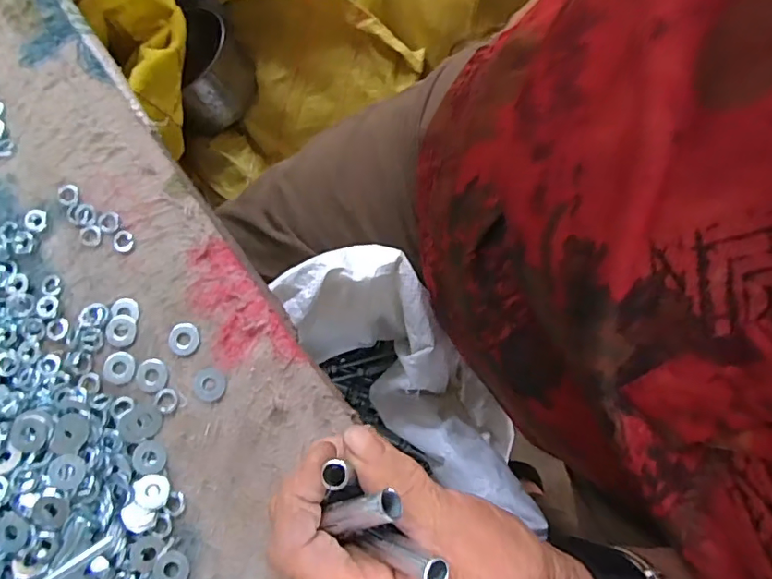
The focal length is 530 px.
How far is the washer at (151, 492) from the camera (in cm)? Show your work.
Endpoints: (133, 492), (170, 492)
Actual size ≈ 2.0 cm
Size in pixels = 170 − 133 = 37 px
Distance from the camera = focal length × actual size / size in pixels = 530 × 2.0 / 37 = 28.6 cm
